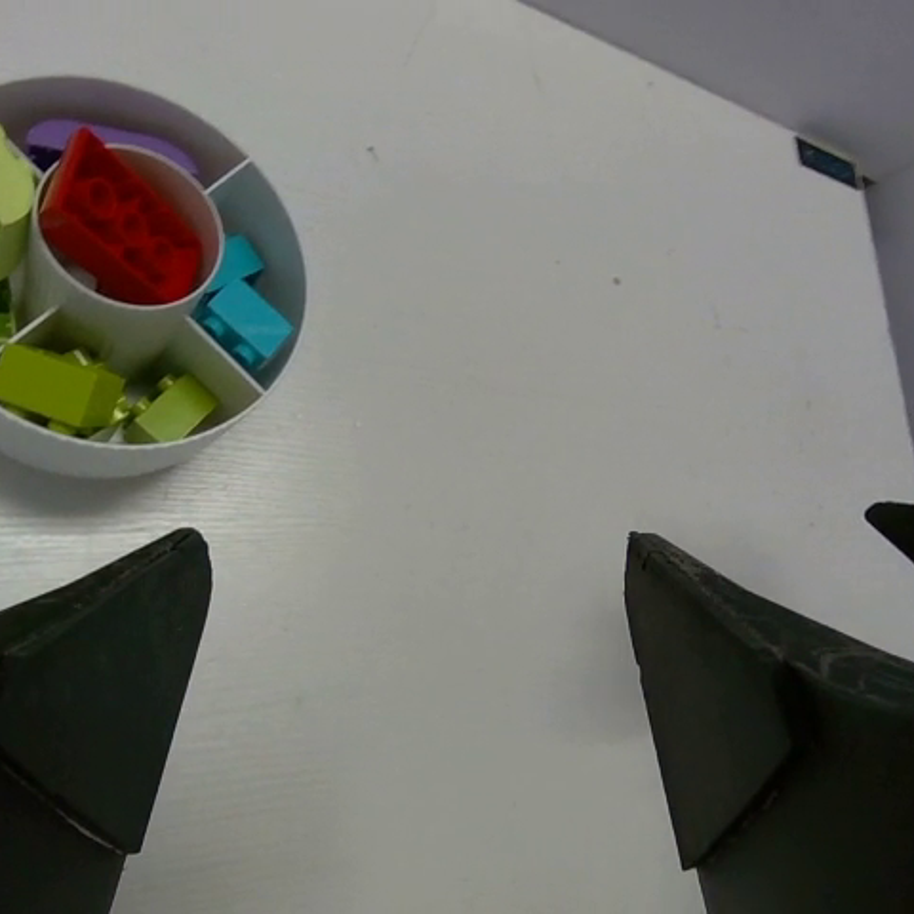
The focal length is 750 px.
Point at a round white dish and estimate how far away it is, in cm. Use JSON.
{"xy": [37, 442], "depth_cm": 26.5}
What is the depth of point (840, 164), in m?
0.78
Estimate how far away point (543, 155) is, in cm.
54.5
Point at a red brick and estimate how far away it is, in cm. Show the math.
Position in the image: (113, 214)
Opposite edges: (56, 177), (191, 292)
Apparent size = √((191 - 56)² + (292 - 177)²) = 177 px
Actual size ≈ 6.1 cm
Depth = focal length · actual size / apparent size = 750 · 6.1 / 177 = 25.8 cm
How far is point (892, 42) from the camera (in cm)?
63.9
